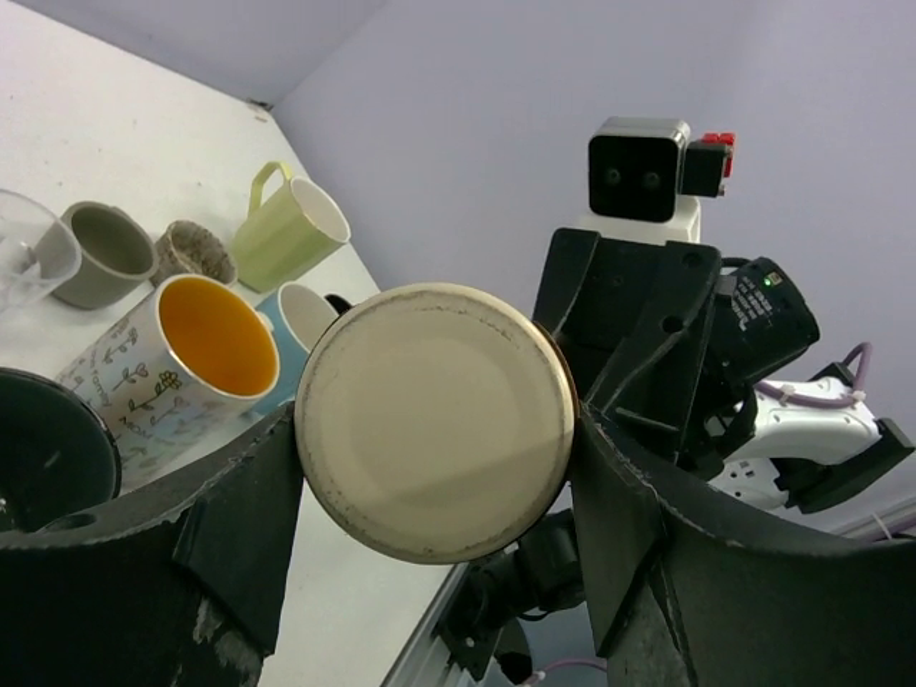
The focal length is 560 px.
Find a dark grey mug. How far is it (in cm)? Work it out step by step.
Pixel: (119, 251)
Endpoints: (102, 306), (114, 208)
Size in the image = √((114 − 102)² + (306 − 208)²) = 99 px
True size ≈ 7.4 cm
Depth = focal length × true size ÷ size in the image = 560 × 7.4 ÷ 99 = 41.9 cm
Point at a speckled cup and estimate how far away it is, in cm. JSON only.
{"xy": [189, 249], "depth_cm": 51.4}
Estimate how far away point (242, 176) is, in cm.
71.0
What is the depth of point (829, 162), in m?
0.736
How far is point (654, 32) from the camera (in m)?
0.774
